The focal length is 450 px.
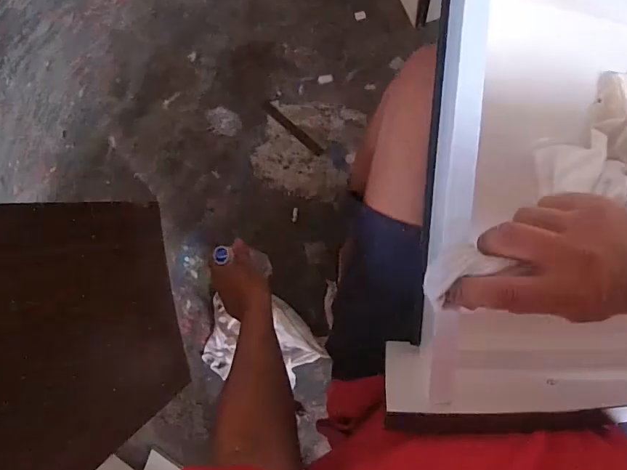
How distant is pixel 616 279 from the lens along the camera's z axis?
0.762 ft

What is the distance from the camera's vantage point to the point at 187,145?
38.12 inches

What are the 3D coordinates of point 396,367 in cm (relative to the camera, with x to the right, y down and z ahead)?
(6.7, 11.3, 36.5)

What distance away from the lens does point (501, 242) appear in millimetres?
268

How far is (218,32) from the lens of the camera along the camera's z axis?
0.928 m

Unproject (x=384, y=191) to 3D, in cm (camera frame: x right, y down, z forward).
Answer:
(6.9, -4.3, 43.2)

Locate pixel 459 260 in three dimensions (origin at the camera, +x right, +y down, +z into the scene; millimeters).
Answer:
(94, 17, 280)

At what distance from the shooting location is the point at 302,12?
88.5 cm

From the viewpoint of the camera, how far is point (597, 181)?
29.1 cm

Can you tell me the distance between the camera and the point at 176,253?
3.184ft

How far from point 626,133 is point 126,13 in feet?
3.703

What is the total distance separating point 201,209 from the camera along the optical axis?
962mm

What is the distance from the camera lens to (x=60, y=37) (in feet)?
3.399
